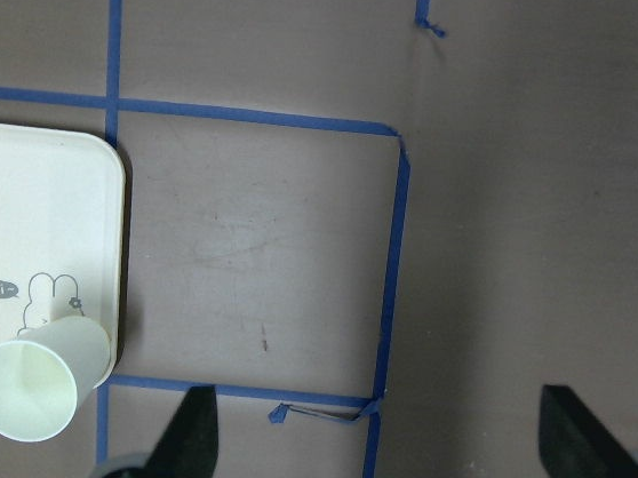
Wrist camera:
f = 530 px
[request] What lateral offset do the fingertips have to make up to be aligned with the IKEA cup near 33,380? Give it in inches. Round it.
[reply] left by 11 inches
[request] Still short of the IKEA cup near 33,380 after the jaws advance 4 inches straight ahead? Return a boolean.
[reply] true
